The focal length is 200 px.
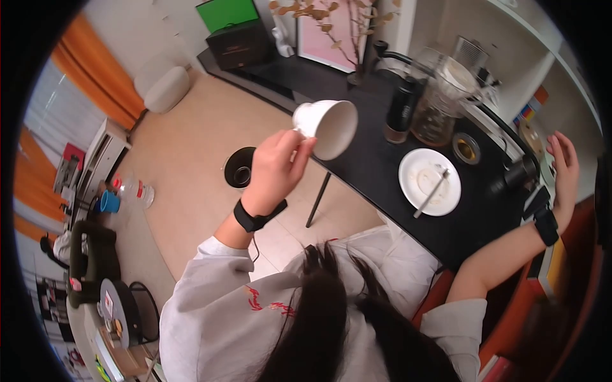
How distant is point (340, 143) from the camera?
0.315m

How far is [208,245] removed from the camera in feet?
1.000

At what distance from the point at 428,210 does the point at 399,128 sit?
17.6cm

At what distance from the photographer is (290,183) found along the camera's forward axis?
268 millimetres

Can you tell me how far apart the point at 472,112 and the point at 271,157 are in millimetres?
537

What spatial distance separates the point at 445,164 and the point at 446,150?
0.119 feet

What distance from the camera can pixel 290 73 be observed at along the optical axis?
1067 millimetres

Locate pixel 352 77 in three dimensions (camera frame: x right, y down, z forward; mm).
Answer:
(189, -594, 799)

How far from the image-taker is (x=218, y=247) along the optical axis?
0.976 ft

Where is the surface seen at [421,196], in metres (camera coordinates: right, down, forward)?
(0.214, -0.007, 0.345)

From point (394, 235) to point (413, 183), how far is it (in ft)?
0.721

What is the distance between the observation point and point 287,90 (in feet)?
3.550

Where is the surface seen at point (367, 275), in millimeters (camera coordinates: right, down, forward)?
(129, 179, 425)

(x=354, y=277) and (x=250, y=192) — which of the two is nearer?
(x=250, y=192)

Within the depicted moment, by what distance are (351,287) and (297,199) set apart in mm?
864

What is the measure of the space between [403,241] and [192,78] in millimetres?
2985

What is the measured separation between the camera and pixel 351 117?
29.7cm

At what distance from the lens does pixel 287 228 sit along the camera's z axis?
3.736ft

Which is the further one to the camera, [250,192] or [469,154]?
[469,154]

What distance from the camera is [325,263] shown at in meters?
0.450
